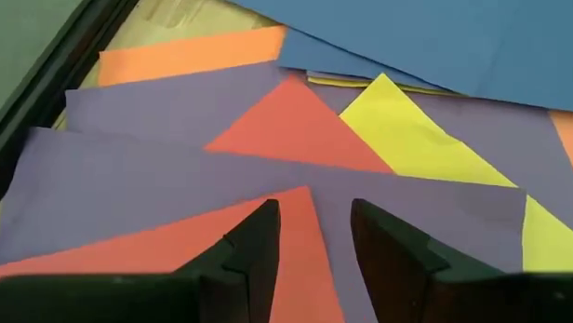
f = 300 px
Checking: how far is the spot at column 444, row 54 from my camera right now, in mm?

Approx. 192 millimetres

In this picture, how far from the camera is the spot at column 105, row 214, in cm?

Approx. 19.1 centimetres

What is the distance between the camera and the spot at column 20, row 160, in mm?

Approx. 207 millimetres

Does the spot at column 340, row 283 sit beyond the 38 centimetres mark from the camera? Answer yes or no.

No

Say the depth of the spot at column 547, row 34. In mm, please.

Approx. 189 millimetres

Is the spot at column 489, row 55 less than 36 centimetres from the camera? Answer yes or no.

Yes

